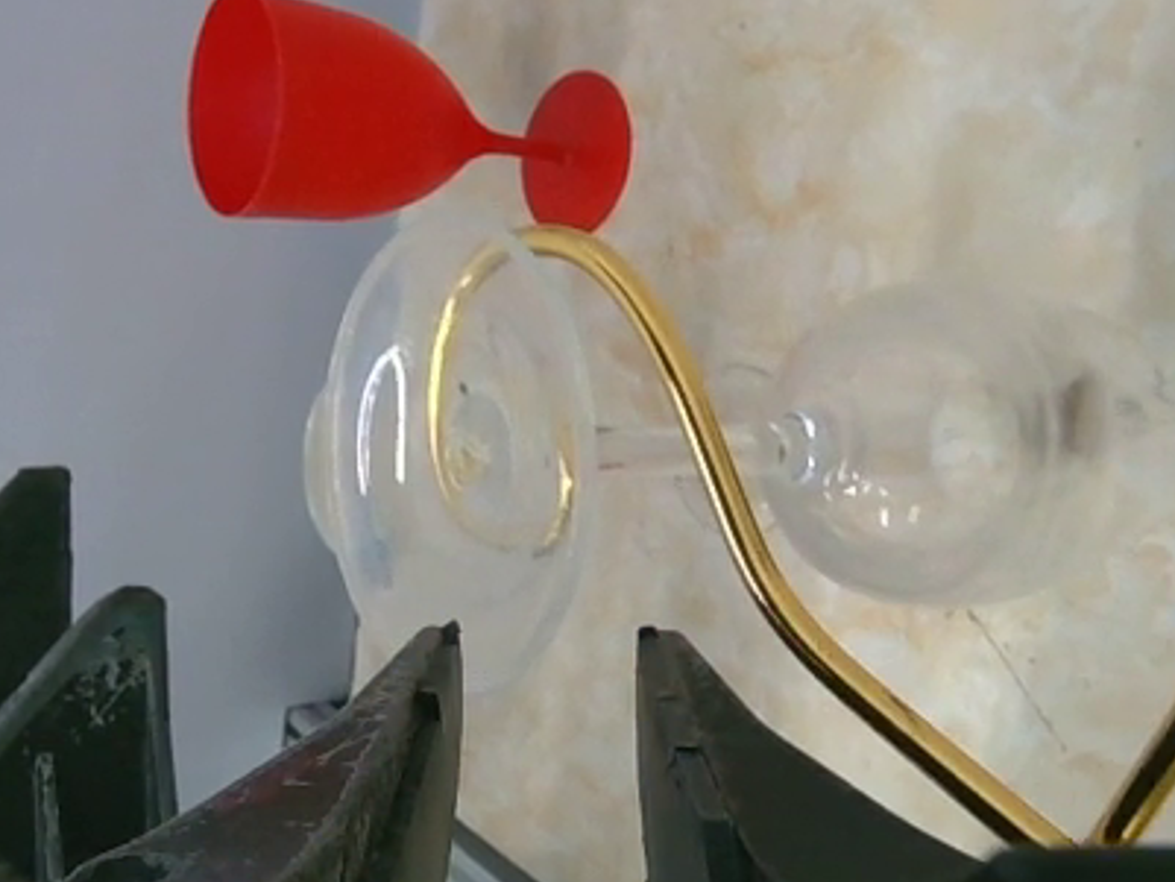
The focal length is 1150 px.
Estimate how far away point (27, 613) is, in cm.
30.3
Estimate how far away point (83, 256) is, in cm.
59.2
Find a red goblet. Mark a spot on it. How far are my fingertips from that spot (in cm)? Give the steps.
Where the fingertips would meet: pixel (551, 652), depth ≈ 14.9 cm
Red goblet: pixel (323, 118), depth ≈ 40.3 cm
Ahead = object depth − fingertip depth = 40.3 − 14.9 = 25.4 cm
Right of the fingertips ≈ -8.6 cm
Down from the fingertips ≈ -15.3 cm
Total distance = √(ahead² + right² + down²) = √(25.4² + (-8.6)² + (-15.3)²) = 30.9 cm
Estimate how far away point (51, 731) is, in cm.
22.1
